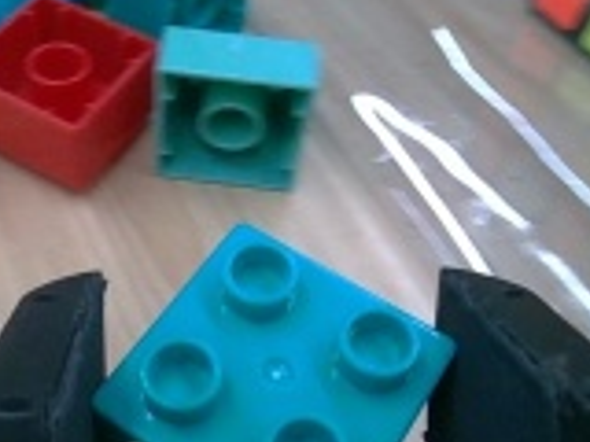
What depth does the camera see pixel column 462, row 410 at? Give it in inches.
3.6in
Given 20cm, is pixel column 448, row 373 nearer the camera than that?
yes
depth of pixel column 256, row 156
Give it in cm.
17.9cm
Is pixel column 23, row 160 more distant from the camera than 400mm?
no
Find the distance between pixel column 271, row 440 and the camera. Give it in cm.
7.9cm
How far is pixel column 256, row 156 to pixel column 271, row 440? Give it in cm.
10.7cm
